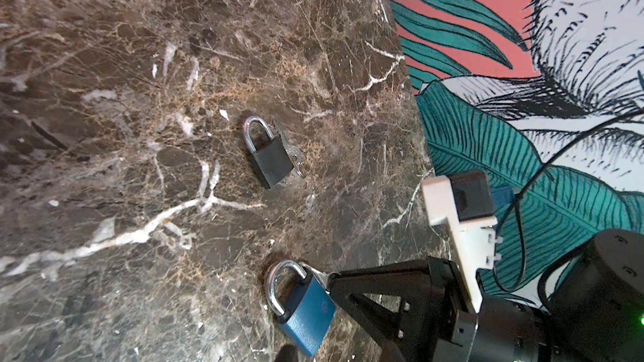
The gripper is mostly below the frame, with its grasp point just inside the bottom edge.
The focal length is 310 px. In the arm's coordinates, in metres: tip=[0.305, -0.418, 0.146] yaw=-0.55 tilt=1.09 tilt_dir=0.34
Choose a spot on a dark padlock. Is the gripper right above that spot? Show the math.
Dark padlock: at (271, 162)
Going straight down, the gripper lands at: (151, 326)
Offset right in the picture ≈ 0.064 m
Offset up in the picture ≈ 0.104 m
Picture right, in the arm's axes = (cos(yaw), sin(yaw)) = (cos(-0.55), sin(-0.55)) = (0.853, -0.523)
Picture up, in the arm's axes = (-sin(yaw), cos(yaw)) = (0.523, 0.853)
Move = offset right × picture right + offset up × picture up = 0.064 × (0.853, -0.523) + 0.104 × (0.523, 0.853) = (0.109, 0.055) m
Target = tip + move = (0.305, -0.418) + (0.109, 0.055) = (0.414, -0.363) m
Distance to move = √(0.109² + 0.055²) = 0.122 m
Lined up (within 0.02 m)? 0.122 ≥ 0.02, so no
